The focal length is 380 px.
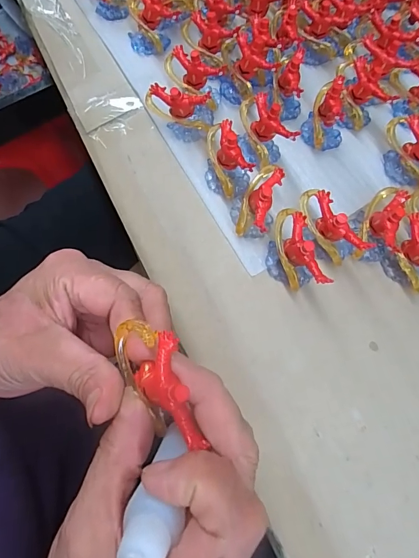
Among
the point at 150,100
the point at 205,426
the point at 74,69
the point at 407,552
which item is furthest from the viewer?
the point at 74,69

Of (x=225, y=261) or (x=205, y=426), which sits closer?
(x=205, y=426)

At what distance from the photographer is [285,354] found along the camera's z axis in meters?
0.275

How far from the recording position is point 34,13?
33.3 centimetres

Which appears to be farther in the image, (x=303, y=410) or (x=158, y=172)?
(x=158, y=172)

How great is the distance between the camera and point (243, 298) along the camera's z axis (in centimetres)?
28.1

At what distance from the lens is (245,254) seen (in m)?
0.285

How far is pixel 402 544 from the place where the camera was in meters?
0.252

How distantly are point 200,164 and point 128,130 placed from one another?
0.074 meters

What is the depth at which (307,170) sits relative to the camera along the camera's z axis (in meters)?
0.297

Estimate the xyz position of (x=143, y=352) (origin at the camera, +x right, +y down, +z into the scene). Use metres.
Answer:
(-0.032, 0.033, 0.192)

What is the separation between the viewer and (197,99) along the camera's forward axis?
0.256 m

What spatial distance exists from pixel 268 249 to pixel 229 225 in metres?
0.035

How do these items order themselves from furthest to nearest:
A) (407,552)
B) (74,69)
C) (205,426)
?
(74,69)
(407,552)
(205,426)

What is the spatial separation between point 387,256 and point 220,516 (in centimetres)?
21.2

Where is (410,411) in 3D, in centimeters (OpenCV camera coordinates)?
(13.1, 8.2, 26.6)

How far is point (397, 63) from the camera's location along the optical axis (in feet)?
0.905

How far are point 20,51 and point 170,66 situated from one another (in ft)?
1.577

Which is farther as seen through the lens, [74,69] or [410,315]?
[74,69]

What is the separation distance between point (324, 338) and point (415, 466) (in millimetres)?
89

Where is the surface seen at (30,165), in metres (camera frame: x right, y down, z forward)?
(-0.343, -0.223, 0.699)

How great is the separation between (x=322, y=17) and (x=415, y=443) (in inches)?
12.53

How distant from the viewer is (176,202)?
296 mm
